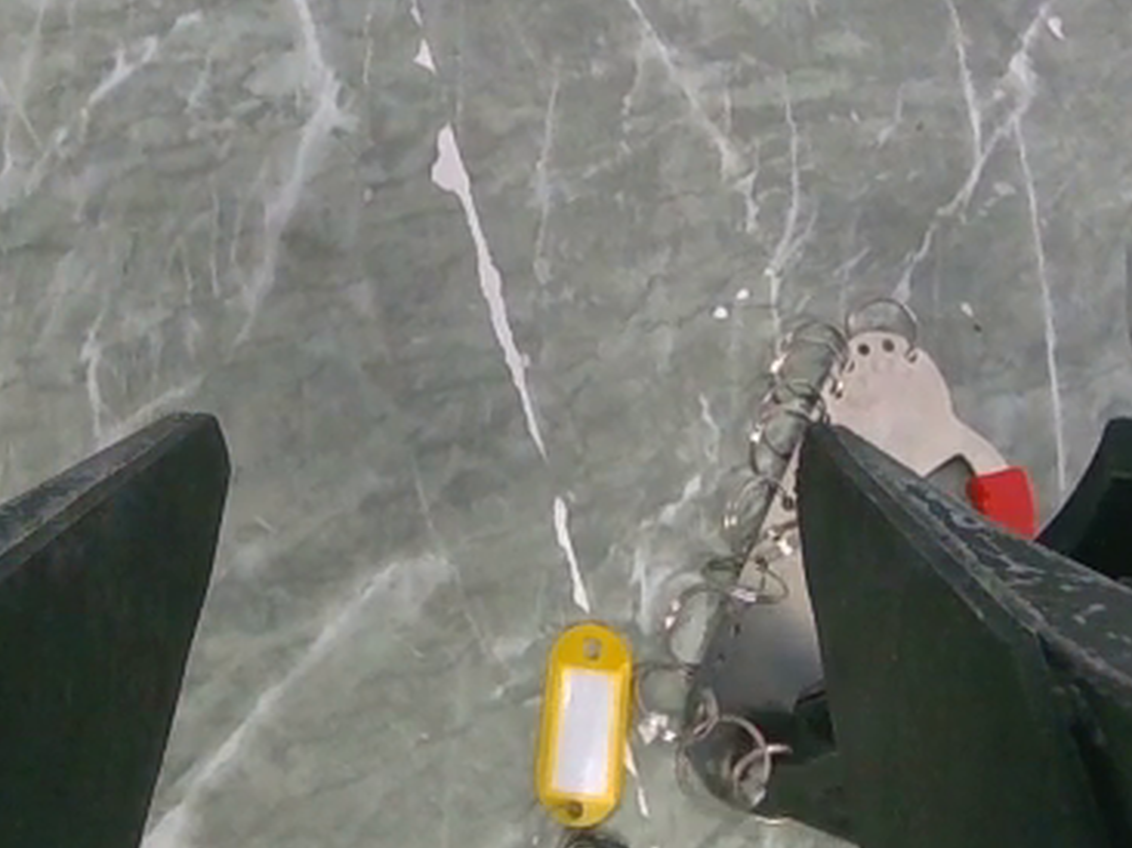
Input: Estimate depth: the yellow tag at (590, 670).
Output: ~30.9 cm
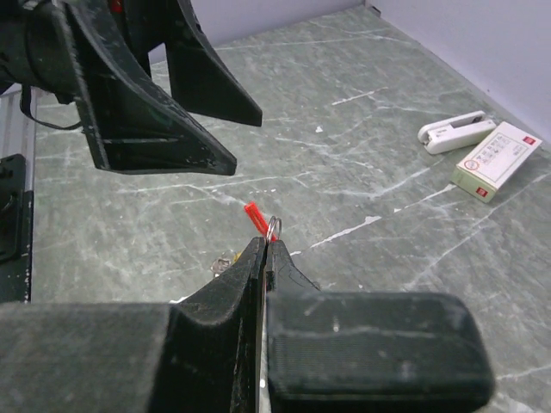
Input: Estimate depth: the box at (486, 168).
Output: ~42.1 cm
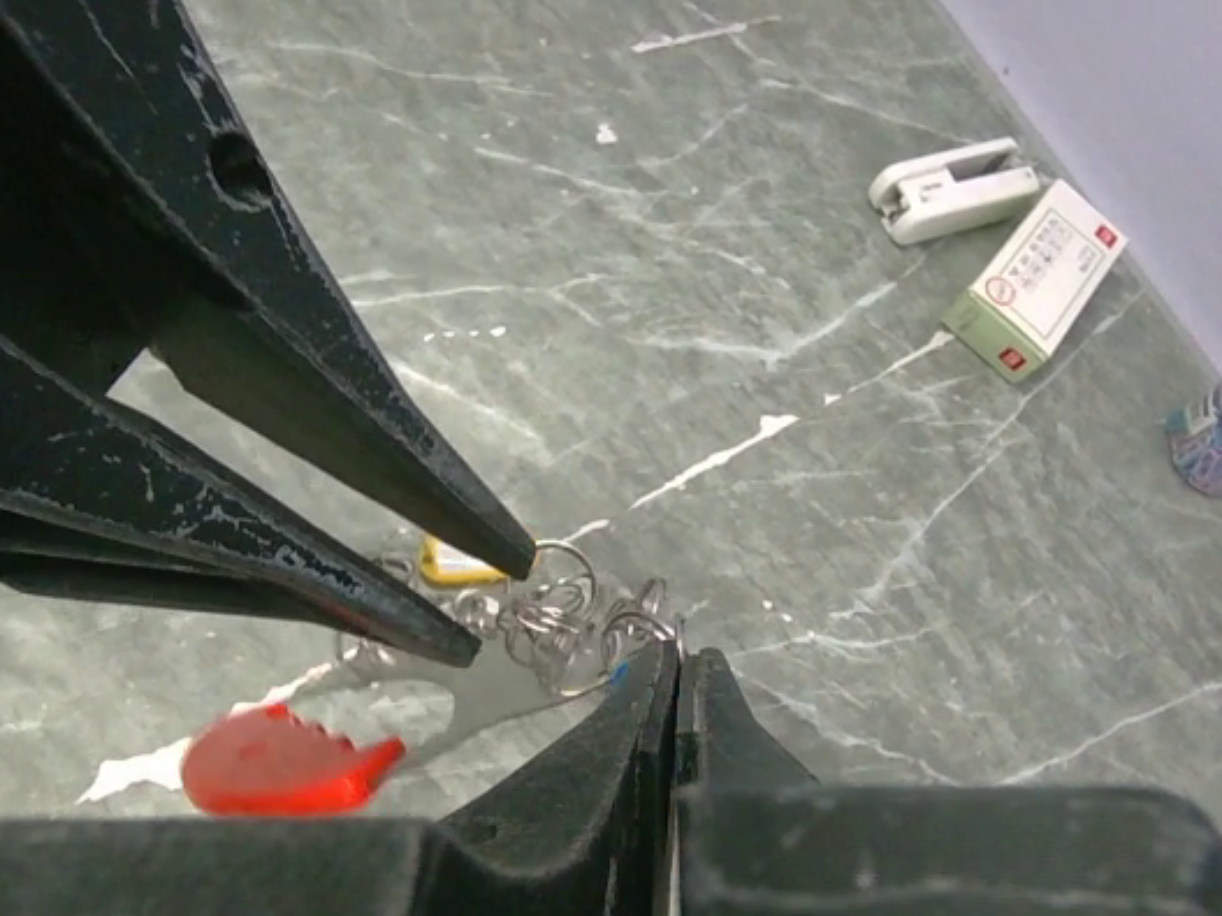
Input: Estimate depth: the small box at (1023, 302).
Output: ~47.9 cm
